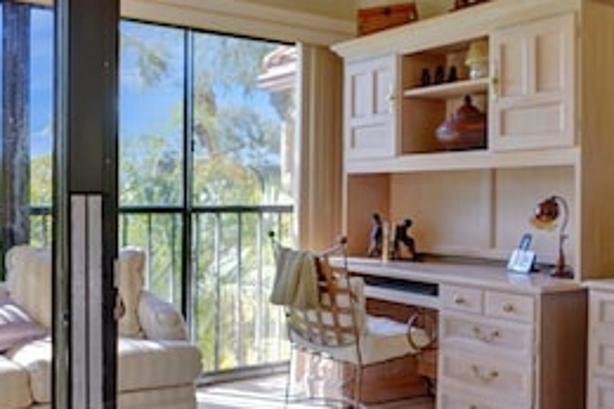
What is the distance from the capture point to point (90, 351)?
73 cm

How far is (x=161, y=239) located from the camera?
427 cm

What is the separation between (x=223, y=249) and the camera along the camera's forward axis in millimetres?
4562

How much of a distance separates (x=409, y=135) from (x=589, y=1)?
119cm

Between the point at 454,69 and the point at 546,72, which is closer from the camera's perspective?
the point at 546,72

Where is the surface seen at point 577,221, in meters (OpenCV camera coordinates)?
(1.18, 0.07, 3.46)

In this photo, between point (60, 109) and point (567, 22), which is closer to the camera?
point (60, 109)

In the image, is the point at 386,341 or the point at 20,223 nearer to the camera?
the point at 20,223

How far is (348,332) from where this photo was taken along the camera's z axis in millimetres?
3524

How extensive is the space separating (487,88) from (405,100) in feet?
1.72

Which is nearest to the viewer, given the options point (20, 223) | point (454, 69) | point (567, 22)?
point (20, 223)

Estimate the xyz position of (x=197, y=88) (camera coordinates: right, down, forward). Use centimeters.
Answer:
(-71, -73, 437)

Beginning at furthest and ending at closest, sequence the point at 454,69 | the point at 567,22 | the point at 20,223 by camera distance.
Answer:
1. the point at 454,69
2. the point at 567,22
3. the point at 20,223

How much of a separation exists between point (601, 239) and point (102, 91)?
3189mm

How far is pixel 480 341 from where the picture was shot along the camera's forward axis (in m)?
3.48

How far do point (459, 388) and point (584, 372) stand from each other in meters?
0.54

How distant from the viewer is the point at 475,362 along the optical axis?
349cm

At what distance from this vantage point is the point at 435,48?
13.7 ft

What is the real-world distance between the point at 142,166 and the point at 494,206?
80.0 inches

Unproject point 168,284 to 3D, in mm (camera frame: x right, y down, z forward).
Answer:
(-876, 502, 4309)

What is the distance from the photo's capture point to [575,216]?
3488 mm

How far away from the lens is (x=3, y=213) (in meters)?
0.67

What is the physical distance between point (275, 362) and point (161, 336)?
176 cm
